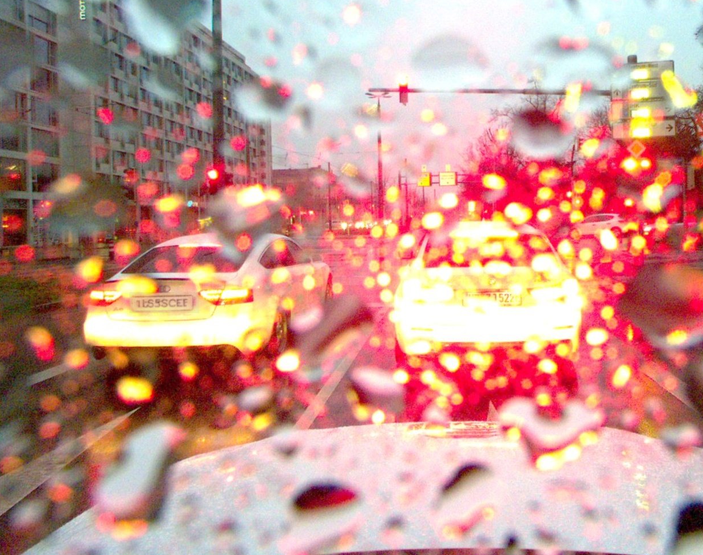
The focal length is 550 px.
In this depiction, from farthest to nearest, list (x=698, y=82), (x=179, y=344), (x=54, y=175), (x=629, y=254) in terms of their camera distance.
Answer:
(x=54, y=175) → (x=698, y=82) → (x=179, y=344) → (x=629, y=254)

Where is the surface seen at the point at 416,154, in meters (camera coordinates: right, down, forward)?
(8.31, -15.20, 67.60)

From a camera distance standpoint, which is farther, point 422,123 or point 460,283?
point 422,123

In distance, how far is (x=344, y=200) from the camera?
49221mm

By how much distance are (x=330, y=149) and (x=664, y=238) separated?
30129 mm

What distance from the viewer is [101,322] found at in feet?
18.8

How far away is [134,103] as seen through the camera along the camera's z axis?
7125 cm

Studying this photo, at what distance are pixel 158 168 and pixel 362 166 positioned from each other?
3945cm

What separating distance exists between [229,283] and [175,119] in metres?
81.4

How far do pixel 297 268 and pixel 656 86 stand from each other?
1286 cm

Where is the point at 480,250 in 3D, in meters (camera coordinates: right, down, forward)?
(1.18, -0.24, 4.89)

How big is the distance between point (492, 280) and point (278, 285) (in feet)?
7.91

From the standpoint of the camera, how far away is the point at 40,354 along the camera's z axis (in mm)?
5568

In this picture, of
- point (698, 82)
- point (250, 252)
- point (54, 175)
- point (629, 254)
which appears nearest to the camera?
point (629, 254)

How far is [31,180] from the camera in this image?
59165 millimetres

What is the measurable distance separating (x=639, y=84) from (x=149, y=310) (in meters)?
14.6

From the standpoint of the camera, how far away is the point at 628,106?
14618 millimetres

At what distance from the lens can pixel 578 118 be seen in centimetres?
1521

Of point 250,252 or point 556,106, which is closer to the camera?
point 250,252

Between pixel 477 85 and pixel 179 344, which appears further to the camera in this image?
pixel 179 344

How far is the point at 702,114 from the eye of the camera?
544 inches

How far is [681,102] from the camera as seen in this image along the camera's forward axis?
45.9ft

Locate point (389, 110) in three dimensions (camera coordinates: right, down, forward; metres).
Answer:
(4.88, -20.35, 66.58)
